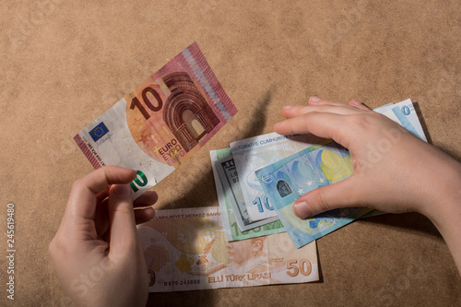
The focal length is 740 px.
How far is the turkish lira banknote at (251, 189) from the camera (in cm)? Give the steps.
Edges: (230, 143), (316, 143)
True span ≈ 7.7 cm
Span in the image = 316 − 230 = 86 px
Depth = focal length × true span ÷ span in the image = 740 × 7.7 ÷ 86 = 66.3 cm
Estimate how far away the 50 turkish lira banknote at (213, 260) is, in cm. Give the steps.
Edges: (144, 252), (315, 242)
True span ≈ 14.8 cm
Span in the image = √((315 − 144)² + (252 − 242)²) = 171 px
Depth = focal length × true span ÷ span in the image = 740 × 14.8 ÷ 171 = 64.0 cm
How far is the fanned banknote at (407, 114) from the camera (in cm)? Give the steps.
Edges: (374, 109), (427, 141)
True span ≈ 5.5 cm
Span in the image = √((427 − 374)² + (141 − 109)²) = 62 px
Depth = focal length × true span ÷ span in the image = 740 × 5.5 ÷ 62 = 65.6 cm
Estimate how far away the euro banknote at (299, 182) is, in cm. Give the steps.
Edges: (270, 202), (352, 161)
True span ≈ 8.0 cm
Span in the image = √((352 − 270)² + (202 − 161)²) = 92 px
Depth = focal length × true span ÷ span in the image = 740 × 8.0 ÷ 92 = 64.3 cm
